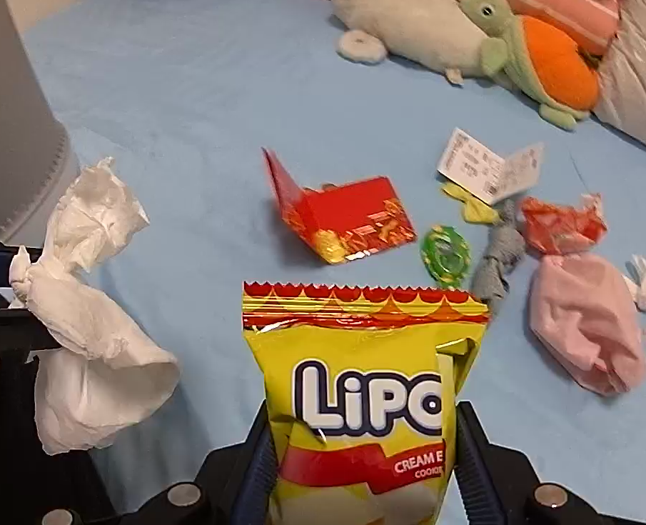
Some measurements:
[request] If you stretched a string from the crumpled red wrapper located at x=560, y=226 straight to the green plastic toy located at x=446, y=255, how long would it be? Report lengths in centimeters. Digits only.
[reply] 11.9
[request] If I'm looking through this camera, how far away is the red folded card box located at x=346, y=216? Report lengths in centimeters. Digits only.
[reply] 41.9
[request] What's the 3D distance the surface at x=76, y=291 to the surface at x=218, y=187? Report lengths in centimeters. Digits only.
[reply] 32.2
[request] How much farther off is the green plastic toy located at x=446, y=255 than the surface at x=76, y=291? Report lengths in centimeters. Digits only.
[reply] 25.4
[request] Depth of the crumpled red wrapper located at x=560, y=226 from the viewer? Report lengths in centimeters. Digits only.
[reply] 37.8
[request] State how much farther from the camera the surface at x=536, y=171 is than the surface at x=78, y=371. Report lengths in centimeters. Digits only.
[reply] 27.7
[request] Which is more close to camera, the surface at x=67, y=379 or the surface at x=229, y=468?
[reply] surface at x=229, y=468
